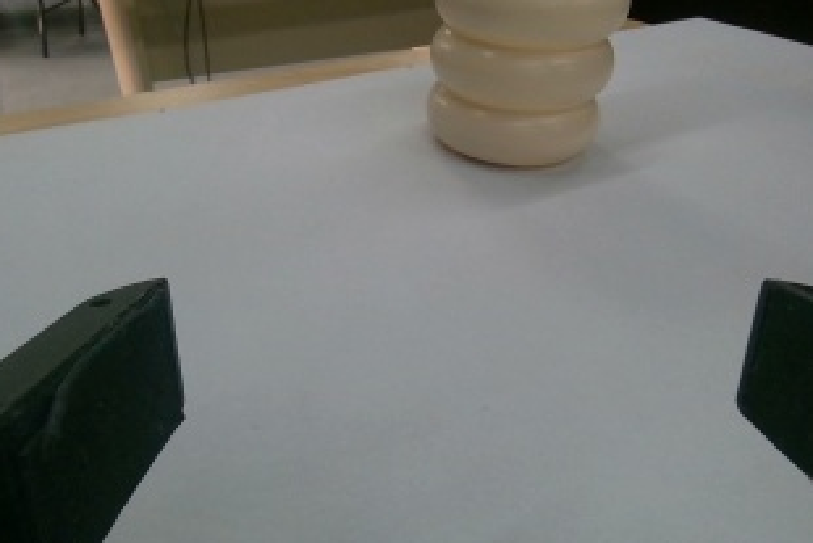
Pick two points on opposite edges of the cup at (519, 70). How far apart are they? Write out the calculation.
True span ≈ 9.6 cm
Edge pixels: (434, 70), (612, 70)
Span in the image = 612 − 434 = 178 px
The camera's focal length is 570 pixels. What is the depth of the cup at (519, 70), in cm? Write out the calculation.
Depth = focal length × true span ÷ span in the image = 570 × 9.6 ÷ 178 = 30.7 cm
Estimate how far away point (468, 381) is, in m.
0.201
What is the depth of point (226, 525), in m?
0.156
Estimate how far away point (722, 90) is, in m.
0.450
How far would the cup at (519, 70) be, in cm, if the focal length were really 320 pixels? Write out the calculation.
Depth = focal length × true span ÷ span in the image = 320 × 9.6 ÷ 178 = 17.3 cm
